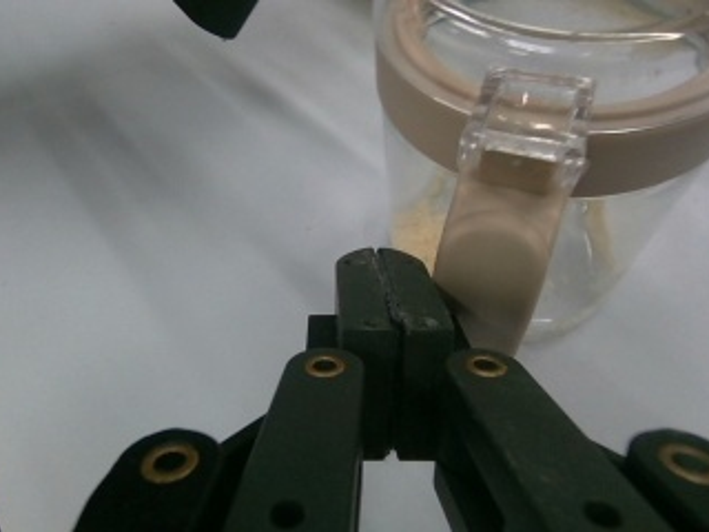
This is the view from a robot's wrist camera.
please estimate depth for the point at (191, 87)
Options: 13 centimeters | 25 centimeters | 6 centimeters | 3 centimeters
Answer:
25 centimeters
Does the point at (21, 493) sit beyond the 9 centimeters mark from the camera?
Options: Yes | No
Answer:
Yes
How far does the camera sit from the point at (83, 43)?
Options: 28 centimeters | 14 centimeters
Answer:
28 centimeters
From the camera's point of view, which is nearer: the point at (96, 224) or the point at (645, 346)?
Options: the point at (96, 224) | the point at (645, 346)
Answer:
the point at (645, 346)
